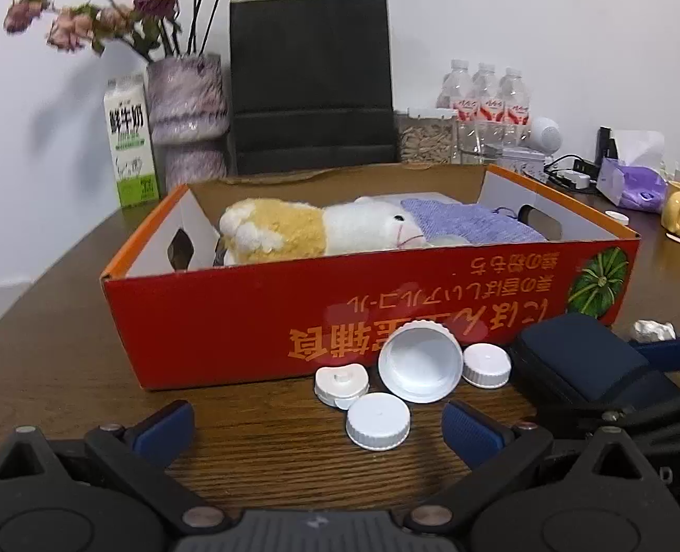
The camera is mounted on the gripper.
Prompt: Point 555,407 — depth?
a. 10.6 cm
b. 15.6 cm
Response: b.

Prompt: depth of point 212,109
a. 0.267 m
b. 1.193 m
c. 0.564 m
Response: c.

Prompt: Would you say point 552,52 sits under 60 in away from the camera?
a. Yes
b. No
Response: a.

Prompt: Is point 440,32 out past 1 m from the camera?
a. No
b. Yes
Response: a.

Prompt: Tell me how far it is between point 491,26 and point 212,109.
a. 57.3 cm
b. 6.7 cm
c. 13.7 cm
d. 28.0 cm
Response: a.

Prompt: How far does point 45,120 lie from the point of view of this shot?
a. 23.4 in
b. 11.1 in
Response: a.

